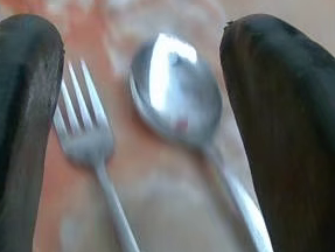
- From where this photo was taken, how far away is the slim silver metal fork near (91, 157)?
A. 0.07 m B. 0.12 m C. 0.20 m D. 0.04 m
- C. 0.20 m
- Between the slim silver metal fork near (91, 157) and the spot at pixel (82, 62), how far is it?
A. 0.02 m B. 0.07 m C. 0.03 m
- B. 0.07 m
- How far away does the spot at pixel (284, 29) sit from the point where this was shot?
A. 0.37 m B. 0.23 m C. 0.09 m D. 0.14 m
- C. 0.09 m
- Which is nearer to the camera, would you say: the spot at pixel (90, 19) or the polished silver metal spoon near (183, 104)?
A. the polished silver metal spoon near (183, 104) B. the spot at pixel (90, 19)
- A. the polished silver metal spoon near (183, 104)
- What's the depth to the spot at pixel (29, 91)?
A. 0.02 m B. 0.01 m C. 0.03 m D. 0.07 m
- D. 0.07 m
